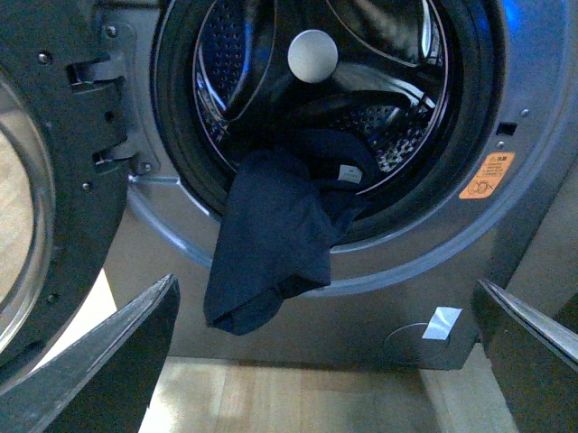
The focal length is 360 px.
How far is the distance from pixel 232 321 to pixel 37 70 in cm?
29.5

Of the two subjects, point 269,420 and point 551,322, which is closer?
point 551,322

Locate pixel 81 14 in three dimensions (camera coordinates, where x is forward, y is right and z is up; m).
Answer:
(0.307, -0.178, 0.178)

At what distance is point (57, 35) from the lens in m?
0.289

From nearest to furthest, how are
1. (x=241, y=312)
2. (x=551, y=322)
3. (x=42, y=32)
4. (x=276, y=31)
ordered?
(x=551, y=322)
(x=42, y=32)
(x=241, y=312)
(x=276, y=31)

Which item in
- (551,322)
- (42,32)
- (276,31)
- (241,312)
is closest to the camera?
(551,322)

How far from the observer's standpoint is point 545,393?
0.074 m

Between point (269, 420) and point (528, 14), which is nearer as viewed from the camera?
point (528, 14)

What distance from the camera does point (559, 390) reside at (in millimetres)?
71

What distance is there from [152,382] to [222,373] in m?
0.600

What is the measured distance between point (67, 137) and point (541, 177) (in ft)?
1.560

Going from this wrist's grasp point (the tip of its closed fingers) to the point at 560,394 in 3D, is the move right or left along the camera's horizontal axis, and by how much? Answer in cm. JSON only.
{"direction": "right", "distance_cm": 4.4}

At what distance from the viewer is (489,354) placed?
0.091 m

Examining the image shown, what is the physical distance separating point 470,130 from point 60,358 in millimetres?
435

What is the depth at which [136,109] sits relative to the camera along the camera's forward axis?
372 mm

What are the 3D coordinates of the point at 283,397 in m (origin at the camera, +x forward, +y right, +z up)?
(0.606, -0.010, -0.298)

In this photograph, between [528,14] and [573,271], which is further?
[573,271]

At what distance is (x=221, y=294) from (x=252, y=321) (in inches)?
1.82

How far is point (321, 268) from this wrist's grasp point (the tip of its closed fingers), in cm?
34.1

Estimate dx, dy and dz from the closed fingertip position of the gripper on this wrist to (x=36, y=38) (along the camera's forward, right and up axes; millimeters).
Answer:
(170, -202, 158)

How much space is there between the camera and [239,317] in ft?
1.322

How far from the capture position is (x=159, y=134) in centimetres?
40.0

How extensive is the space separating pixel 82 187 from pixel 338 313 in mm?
379

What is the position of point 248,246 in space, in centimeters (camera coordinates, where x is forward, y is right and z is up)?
(43.7, -4.8, -3.1)

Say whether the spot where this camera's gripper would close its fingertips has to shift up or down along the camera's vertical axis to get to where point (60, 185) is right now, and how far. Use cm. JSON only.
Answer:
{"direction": "up", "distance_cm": 5.0}

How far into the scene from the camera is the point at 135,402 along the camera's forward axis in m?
0.079

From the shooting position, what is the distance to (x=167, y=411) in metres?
0.581
